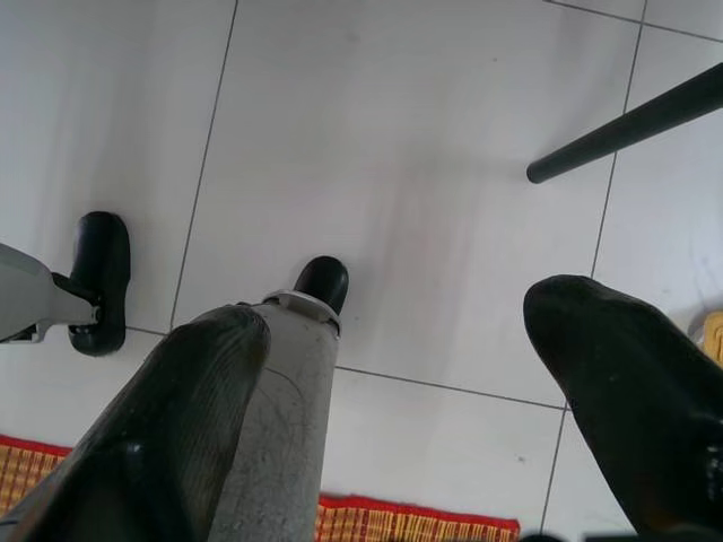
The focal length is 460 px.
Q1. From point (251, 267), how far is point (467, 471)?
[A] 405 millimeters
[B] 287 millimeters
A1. [A] 405 millimeters

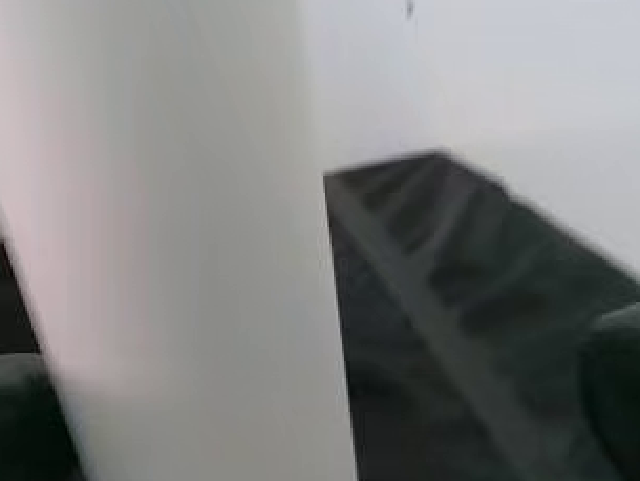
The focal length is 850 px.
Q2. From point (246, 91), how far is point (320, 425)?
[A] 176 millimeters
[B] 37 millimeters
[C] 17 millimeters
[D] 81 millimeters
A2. [B] 37 millimeters

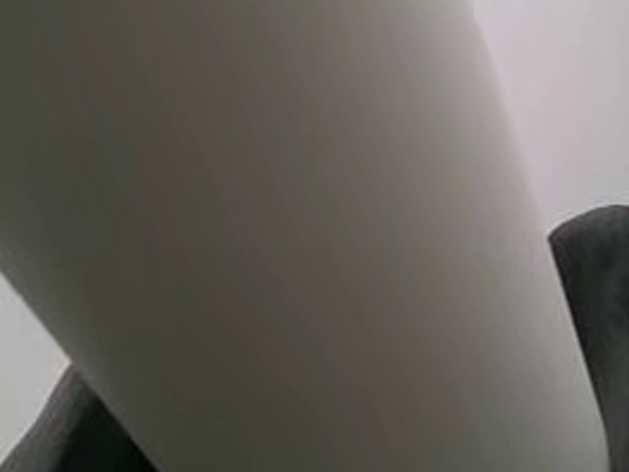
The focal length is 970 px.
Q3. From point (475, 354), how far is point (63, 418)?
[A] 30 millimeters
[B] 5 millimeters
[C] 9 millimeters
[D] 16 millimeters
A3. [A] 30 millimeters

